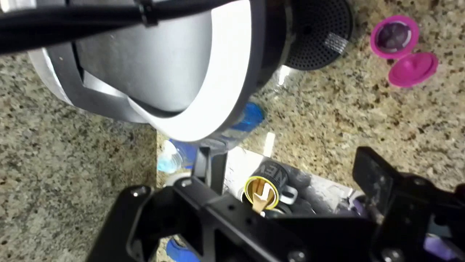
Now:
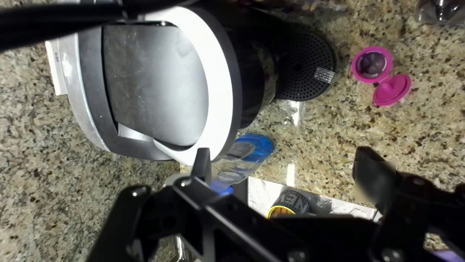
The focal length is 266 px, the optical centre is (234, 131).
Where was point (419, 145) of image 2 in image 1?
[421, 132]
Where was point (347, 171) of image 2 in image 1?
[339, 150]
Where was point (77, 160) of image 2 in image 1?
[34, 109]
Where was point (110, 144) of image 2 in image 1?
[73, 95]
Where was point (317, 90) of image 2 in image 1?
[325, 59]
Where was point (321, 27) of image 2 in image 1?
out of view
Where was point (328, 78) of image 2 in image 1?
[340, 47]
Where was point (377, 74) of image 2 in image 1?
[396, 49]
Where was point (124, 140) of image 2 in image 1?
[91, 93]
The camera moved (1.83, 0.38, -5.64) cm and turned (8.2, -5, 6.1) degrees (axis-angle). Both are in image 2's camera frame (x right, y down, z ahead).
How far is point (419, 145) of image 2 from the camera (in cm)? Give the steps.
In image 1: (421, 132)
Lens distortion: small
Without the rotation = (421, 132) rotated by (-8.2, 5, -6.1) degrees = (460, 149)
Parallax in x = 460 - 419 = 41 px
Pixels from centre = 460 - 234 = 226 px
Depth = (focal length * move right - pixels from centre * move ahead) / parallax = (266 * 1.83 - 226 * (-5.64)) / 41 = (486.78 - (-1274.64)) / 41 = 1761.42 / 41 = 43.0 cm
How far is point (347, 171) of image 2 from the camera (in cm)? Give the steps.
In image 1: (339, 150)
Lens distortion: small
Without the rotation = (339, 150) rotated by (-8.2, 5, -6.1) degrees = (373, 177)
Parallax in x = 373 - 347 = 26 px
Pixels from centre = 373 - 234 = 139 px
Depth = (focal length * move right - pixels from centre * move ahead) / parallax = (266 * 1.83 - 139 * (-5.64)) / 26 = (486.78 - (-783.96)) / 26 = 1270.74 / 26 = 48.9 cm
